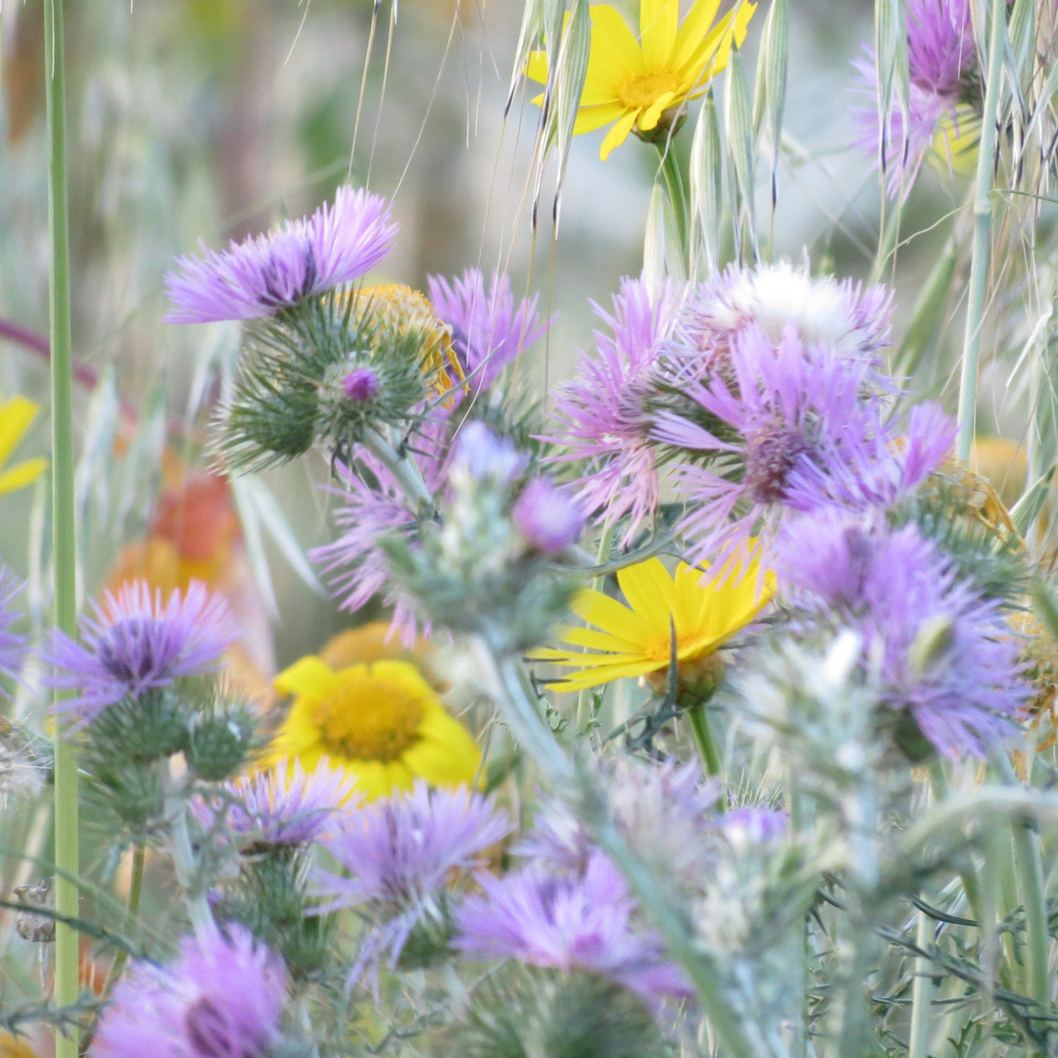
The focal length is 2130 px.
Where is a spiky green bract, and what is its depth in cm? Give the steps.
Pixel: (319, 382)
Edge pixels: (217, 429), (426, 334)
Size in pixels = √((426 - 217)² + (429 - 334)²) = 230 px
Real size ≈ 3.7 cm
Depth = focal length · real size / size in pixels = 2130 · 3.7 / 230 = 34.3 cm
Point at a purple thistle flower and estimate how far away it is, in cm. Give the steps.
Pixel: (787, 442)
Edge pixels: (672, 470), (933, 416)
Size in pixels = √((933 - 672)² + (470 - 416)²) = 267 px
Real size ≈ 4.0 cm
Depth = focal length · real size / size in pixels = 2130 · 4.0 / 267 = 31.9 cm
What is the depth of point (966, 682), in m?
0.273
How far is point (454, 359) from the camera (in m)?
0.359
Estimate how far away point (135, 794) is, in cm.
30.7
